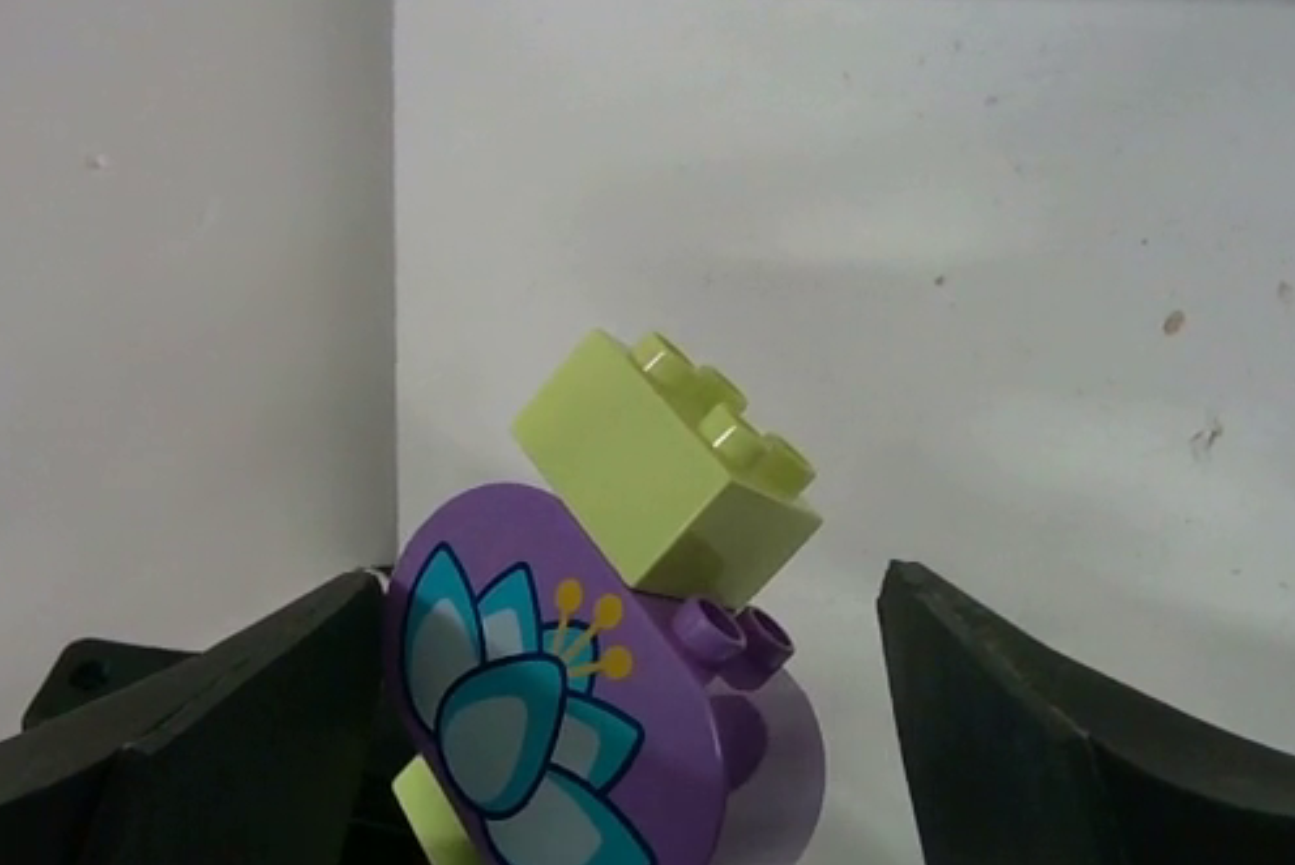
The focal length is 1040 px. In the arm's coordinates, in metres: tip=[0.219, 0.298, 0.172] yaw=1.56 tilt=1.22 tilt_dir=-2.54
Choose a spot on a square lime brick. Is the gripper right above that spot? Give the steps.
Square lime brick: at (638, 435)
Going straight down, the gripper lands at: (631, 587)
Gap right in the image ≈ 0.014 m
Gap up in the image ≈ 0.022 m
Image right, in the arm's axes = (cos(yaw), sin(yaw)) = (cos(1.56), sin(1.56)) = (0.011, 1.000)
Image up, in the arm's axes = (-sin(yaw), cos(yaw)) = (-1.000, 0.011)
Move = gap right · image right + gap up · image up = 0.014 · (0.011, 1.000) + 0.022 · (-1.000, 0.011) = (-0.022, 0.014) m
Goal = tip + move = (0.219, 0.298) + (-0.022, 0.014) = (0.197, 0.312) m
Length of the move = √((-0.022)² + 0.014²) = 0.026 m
Lined up (within 0.02 m)? 0.026 ≥ 0.02, so no
